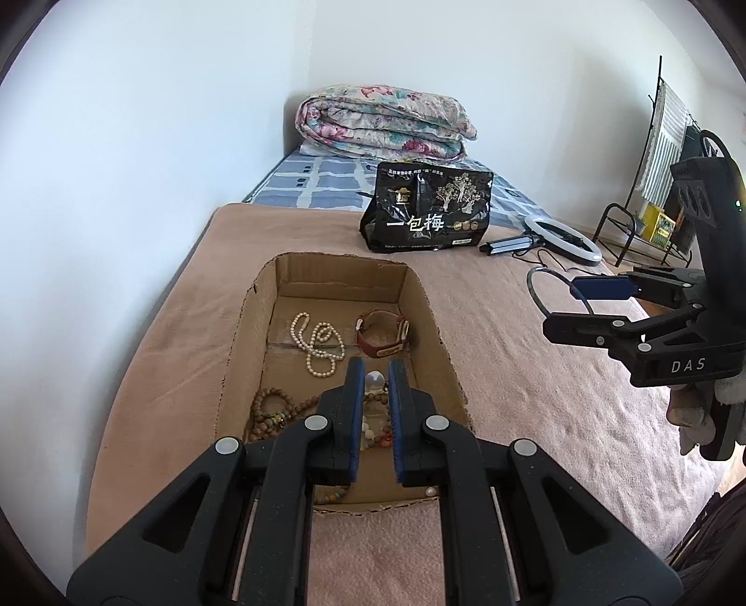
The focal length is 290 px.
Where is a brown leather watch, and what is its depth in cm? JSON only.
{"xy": [383, 330], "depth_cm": 32.5}
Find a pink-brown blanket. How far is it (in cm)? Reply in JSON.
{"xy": [513, 362], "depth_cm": 31.5}
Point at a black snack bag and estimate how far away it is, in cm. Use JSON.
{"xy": [426, 214], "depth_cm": 46.6}
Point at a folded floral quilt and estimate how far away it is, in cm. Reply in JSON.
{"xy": [384, 120], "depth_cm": 99.1}
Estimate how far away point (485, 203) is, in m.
0.495
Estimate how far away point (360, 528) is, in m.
0.165
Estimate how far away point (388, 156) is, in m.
1.080
